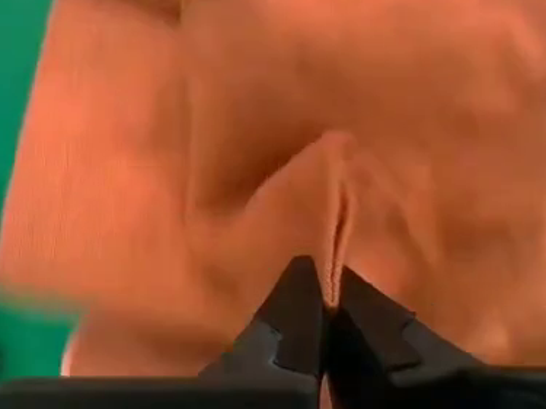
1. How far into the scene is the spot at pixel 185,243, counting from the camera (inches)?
5.4 inches
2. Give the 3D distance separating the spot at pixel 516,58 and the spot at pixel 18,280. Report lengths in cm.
16.2 centimeters
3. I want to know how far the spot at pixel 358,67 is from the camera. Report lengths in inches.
5.5 inches
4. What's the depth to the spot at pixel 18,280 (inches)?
5.5 inches
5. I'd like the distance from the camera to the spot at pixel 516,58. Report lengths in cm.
13.9 centimeters
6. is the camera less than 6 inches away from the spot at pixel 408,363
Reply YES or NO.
YES
